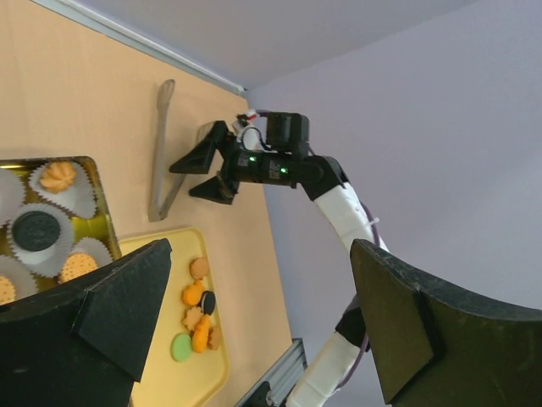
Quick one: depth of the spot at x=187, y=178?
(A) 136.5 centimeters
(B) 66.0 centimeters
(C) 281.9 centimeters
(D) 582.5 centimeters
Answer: B
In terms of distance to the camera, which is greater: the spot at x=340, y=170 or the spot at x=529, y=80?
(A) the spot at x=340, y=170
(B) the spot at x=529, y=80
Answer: B
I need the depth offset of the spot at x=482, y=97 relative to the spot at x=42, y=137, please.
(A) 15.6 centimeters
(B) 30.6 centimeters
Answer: B
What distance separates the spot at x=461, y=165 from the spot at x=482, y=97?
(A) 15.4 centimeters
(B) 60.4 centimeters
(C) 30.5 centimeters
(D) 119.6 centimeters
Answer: A
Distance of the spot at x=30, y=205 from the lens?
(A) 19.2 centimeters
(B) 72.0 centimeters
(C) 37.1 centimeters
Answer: C
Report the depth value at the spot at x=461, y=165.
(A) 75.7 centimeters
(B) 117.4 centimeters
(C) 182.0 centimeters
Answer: A
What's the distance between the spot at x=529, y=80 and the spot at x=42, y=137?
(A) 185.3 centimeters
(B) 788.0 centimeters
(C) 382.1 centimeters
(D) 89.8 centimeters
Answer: D
